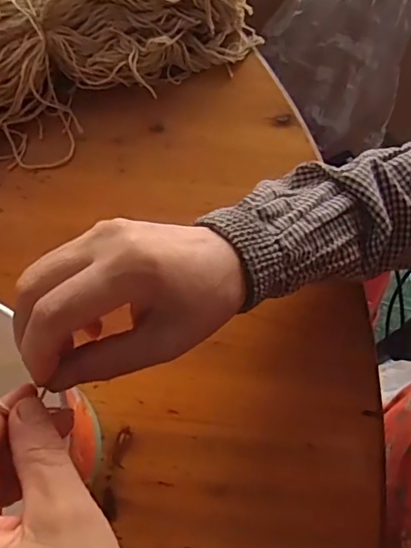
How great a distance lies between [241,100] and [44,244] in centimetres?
22.3

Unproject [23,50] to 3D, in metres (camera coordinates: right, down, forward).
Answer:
(-0.157, -0.194, 0.463)

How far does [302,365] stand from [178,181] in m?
0.197

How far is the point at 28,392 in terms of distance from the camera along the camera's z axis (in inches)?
9.28

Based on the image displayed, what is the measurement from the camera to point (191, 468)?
1.233ft

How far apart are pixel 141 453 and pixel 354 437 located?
15.7cm

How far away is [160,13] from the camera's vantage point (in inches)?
18.84

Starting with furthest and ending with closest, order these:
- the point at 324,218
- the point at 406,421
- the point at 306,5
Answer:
the point at 306,5, the point at 406,421, the point at 324,218

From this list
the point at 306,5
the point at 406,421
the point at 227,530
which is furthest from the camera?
the point at 306,5

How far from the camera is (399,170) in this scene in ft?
1.134

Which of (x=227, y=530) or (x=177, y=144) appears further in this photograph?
(x=177, y=144)

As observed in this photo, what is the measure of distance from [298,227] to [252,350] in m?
0.141

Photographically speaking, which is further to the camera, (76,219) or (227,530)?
(76,219)

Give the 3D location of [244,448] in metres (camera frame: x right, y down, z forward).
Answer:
(0.030, 0.128, 0.378)

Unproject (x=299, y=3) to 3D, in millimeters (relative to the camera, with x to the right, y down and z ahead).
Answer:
(117, -331, 630)

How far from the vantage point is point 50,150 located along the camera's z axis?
0.481m

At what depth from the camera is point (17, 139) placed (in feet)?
1.597

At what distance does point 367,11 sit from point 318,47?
0.074m

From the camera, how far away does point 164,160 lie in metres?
0.475

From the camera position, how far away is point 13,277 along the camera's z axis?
0.446 m

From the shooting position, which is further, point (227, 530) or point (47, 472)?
point (227, 530)

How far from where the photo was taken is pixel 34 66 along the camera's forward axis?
462mm

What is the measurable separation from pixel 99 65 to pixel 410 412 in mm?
414
